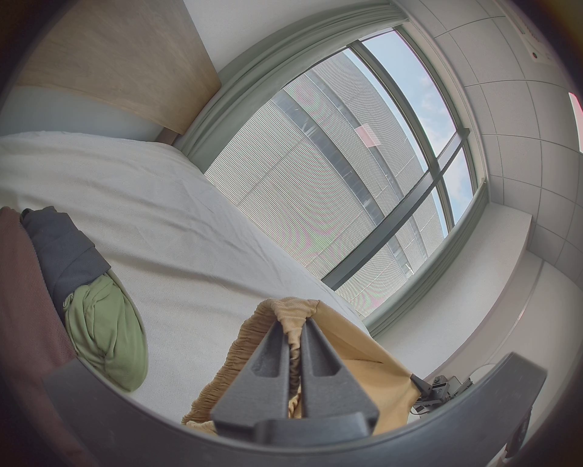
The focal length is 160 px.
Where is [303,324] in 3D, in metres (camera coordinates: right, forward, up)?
(0.006, 0.076, -0.048)

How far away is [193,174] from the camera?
710 millimetres

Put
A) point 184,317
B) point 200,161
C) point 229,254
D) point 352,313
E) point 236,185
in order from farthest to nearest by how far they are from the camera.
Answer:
point 352,313 > point 236,185 > point 200,161 > point 229,254 > point 184,317

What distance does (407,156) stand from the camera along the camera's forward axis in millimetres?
1175

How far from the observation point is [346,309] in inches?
43.68

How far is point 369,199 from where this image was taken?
1.247 metres

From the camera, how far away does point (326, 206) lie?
46.90 inches

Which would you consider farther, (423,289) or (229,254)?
(423,289)

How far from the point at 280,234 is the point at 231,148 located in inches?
27.71

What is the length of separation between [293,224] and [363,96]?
1209 millimetres

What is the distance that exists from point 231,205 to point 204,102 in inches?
25.76

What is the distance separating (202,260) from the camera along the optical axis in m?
0.356

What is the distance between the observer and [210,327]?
0.788ft

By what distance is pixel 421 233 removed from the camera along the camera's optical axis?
1372mm

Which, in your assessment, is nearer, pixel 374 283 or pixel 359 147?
pixel 359 147

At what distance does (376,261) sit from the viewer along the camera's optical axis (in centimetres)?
134.9

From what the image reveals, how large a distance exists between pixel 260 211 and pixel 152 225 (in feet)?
2.749

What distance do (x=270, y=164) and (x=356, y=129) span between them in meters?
0.729

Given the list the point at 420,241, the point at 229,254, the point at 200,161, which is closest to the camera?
the point at 229,254

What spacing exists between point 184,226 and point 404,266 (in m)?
1.889

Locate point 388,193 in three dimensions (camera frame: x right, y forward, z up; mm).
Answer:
(885, 1264, 361)

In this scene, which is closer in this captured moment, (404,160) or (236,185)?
(236,185)

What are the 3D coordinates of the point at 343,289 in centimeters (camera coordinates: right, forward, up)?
(49.4, 137.8, -52.0)
